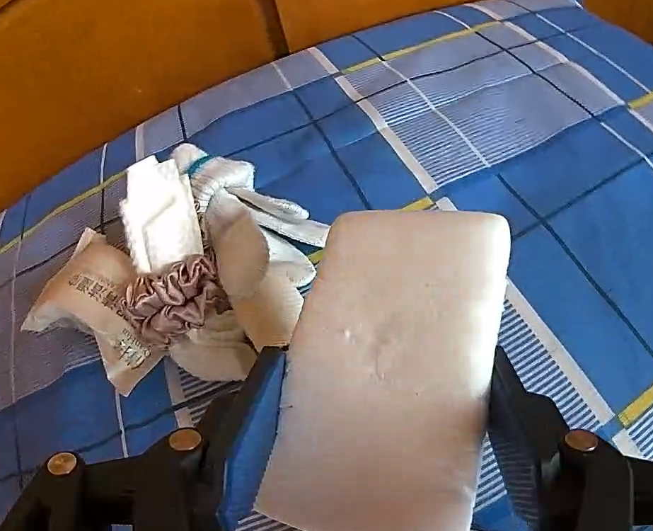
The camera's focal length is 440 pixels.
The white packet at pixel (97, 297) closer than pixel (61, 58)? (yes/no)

Yes.

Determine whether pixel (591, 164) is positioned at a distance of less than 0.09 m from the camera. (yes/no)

No.

